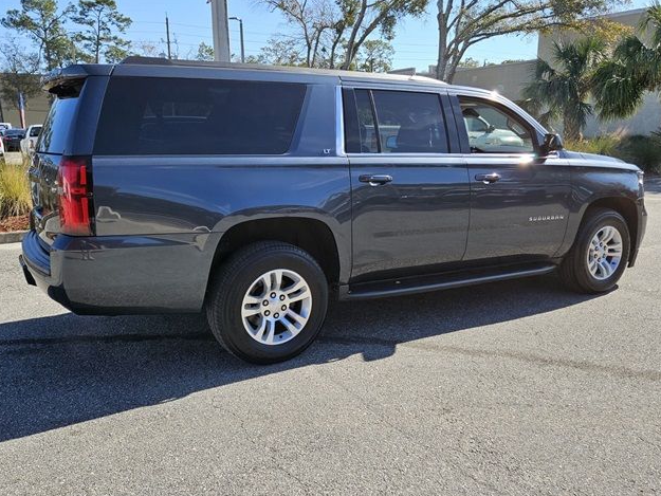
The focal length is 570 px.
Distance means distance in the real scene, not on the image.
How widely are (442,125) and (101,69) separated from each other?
2.55 metres

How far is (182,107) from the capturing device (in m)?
3.58

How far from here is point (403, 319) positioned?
16.0ft

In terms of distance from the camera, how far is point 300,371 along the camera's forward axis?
3866mm

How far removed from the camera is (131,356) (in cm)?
406

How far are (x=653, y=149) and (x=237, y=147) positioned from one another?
59.9 ft

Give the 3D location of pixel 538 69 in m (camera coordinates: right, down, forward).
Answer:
(8.05, -6.90, 22.14)

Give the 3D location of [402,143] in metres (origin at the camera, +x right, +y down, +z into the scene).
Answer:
(0.55, -0.80, 4.39)

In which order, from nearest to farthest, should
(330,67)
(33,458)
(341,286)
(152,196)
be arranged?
1. (33,458)
2. (152,196)
3. (341,286)
4. (330,67)

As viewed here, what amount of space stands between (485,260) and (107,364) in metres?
3.08

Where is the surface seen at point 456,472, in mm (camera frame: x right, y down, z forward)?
(602, 1072, 2736)

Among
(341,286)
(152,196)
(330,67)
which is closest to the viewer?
(152,196)

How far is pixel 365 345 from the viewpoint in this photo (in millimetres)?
4329

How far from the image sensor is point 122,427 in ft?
10.3

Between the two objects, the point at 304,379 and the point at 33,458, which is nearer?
the point at 33,458

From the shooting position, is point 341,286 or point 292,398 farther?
point 341,286

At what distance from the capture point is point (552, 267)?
17.3ft

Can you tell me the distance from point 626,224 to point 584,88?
17.0 meters

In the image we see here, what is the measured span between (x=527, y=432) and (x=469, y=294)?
8.48 ft

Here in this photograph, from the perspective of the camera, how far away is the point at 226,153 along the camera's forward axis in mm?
3630

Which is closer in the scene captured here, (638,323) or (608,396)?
(608,396)

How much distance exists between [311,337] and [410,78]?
220 cm

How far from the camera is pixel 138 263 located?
3.44 meters
